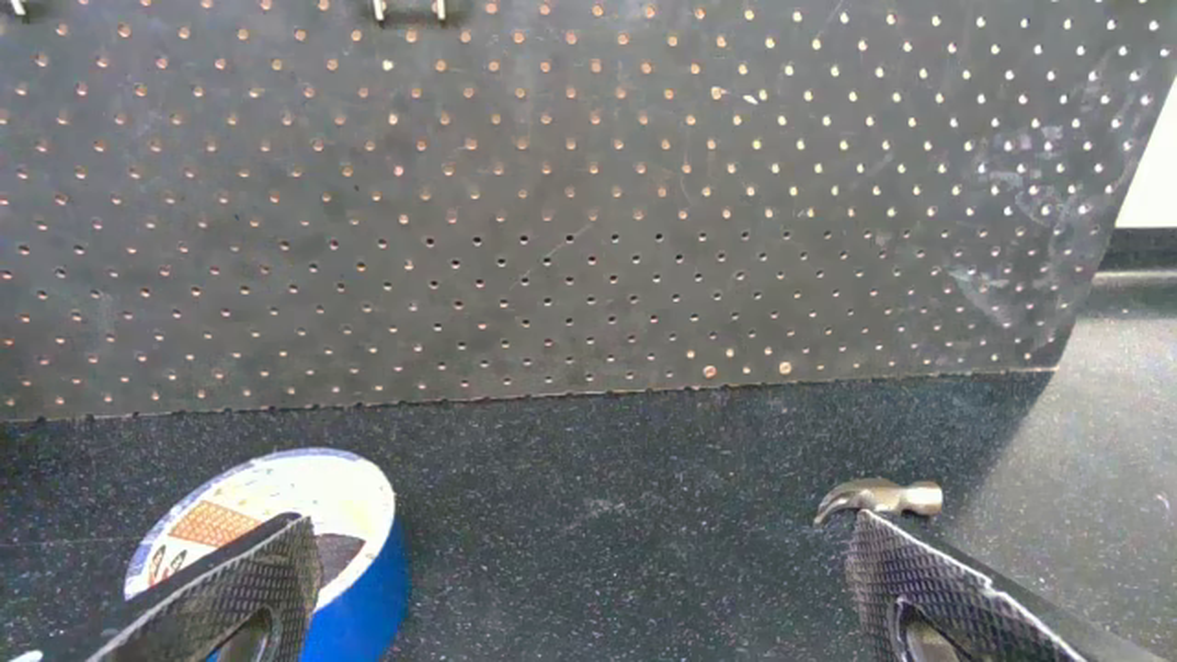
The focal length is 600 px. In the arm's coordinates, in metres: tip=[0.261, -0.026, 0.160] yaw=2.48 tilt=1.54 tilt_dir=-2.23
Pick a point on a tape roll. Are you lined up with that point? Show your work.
Tape roll: pixel (324, 484)
Where the gripper would land if it went straight down: below the image
Gap right in the image ≈ -0.116 m
Gap up in the image ≈ 0.125 m
Image right, in the arm's axes = (cos(yaw), sin(yaw)) = (cos(2.48), sin(2.48)) = (-0.789, 0.614)
Image up, in the arm's axes = (-sin(yaw), cos(yaw)) = (-0.614, -0.789)
Move = gap right · image right + gap up · image up = -0.116 · (-0.789, 0.614) + 0.125 · (-0.614, -0.789) = (0.015, -0.170) m
New position = tip + move = (0.261, -0.026) + (0.015, -0.170) = (0.276, -0.196) m
Distance to move = √(0.015² + (-0.170)²) = 0.171 m
Lined up (within 0.02 m)? 0.171 ≥ 0.02, so no
